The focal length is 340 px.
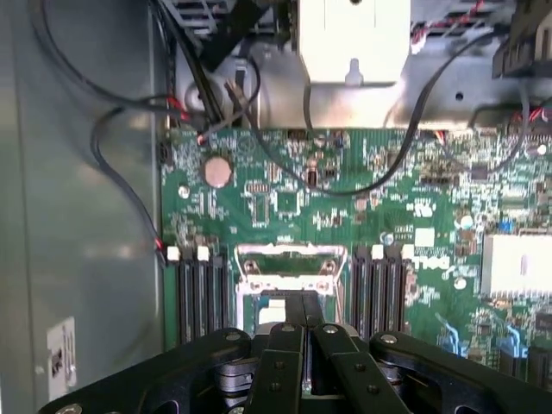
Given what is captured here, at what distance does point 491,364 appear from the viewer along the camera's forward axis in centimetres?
24.7

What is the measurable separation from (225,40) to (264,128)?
0.197ft

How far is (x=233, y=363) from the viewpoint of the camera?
98 millimetres

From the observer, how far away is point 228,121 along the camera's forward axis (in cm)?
21.0

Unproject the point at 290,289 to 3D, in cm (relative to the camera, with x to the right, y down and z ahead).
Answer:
(1.0, 5.6, 24.1)

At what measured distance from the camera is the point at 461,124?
0.245m

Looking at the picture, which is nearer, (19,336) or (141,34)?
(19,336)

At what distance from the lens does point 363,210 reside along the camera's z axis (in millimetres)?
239

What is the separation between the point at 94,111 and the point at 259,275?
14.6cm

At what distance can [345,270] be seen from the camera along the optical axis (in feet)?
0.799

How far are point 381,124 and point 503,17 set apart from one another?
92 millimetres

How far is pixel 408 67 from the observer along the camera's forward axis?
24.3cm

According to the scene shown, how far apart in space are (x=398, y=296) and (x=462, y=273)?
1.95 inches

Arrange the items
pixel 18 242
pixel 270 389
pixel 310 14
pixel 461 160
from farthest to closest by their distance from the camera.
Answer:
pixel 461 160
pixel 310 14
pixel 18 242
pixel 270 389

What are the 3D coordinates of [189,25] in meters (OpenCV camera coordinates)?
(-0.056, -0.120, 0.217)

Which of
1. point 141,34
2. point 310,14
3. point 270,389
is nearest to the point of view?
point 270,389

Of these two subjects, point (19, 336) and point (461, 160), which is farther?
point (461, 160)

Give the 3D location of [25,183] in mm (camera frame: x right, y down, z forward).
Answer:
(-87, -10, 117)

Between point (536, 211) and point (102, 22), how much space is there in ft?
0.960

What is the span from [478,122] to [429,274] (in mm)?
116

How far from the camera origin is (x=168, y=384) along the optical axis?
83 millimetres

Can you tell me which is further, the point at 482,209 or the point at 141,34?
the point at 482,209

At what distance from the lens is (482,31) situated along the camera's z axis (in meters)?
0.223
